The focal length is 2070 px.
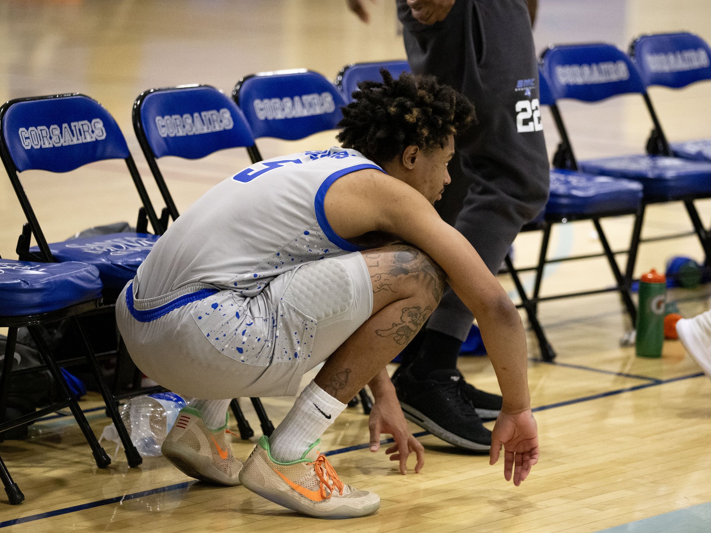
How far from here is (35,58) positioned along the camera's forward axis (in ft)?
66.8

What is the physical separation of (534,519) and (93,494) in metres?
1.12

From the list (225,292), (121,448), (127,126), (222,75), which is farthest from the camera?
(222,75)

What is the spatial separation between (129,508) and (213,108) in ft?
7.43

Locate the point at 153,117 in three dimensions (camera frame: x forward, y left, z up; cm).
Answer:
(656, 64, 47)

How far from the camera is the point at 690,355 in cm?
671

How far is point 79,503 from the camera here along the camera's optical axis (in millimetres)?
4892

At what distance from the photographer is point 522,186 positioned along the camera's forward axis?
231 inches

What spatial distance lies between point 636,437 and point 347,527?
59.1 inches

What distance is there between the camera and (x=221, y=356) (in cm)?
443

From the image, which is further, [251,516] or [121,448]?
[121,448]

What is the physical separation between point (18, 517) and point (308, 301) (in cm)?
87

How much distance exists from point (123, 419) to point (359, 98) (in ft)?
5.06

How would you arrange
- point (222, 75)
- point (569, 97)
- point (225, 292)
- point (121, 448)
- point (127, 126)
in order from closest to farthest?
point (225, 292) < point (121, 448) < point (569, 97) < point (127, 126) < point (222, 75)

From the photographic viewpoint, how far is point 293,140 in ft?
23.9

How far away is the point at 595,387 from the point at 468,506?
217 cm

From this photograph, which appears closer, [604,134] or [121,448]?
[121,448]

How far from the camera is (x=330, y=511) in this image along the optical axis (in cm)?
461

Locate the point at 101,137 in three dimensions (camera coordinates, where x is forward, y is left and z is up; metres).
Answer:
(6.44, 0.79, 0.40)

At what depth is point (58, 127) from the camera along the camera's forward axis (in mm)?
6226

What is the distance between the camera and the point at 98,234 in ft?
22.8

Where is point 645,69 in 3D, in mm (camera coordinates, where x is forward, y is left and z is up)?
(9585, -1345, 914)
